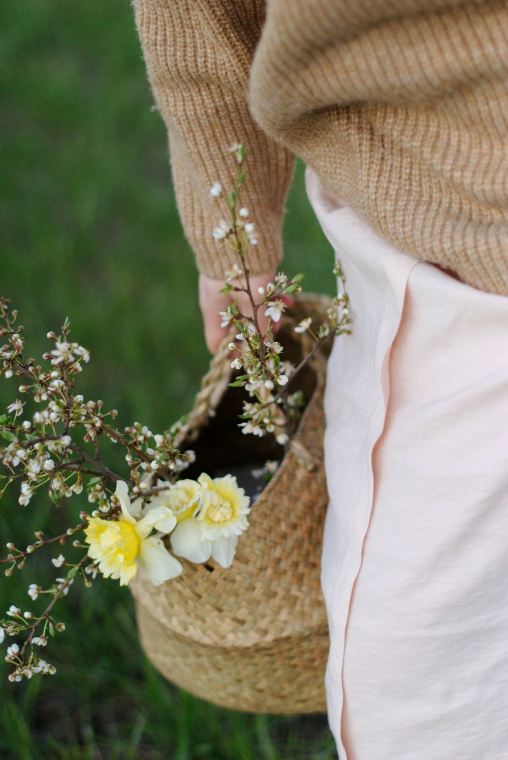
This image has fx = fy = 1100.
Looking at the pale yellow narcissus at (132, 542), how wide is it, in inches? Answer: 3.2 in
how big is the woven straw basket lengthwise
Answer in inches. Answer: 14.6 in
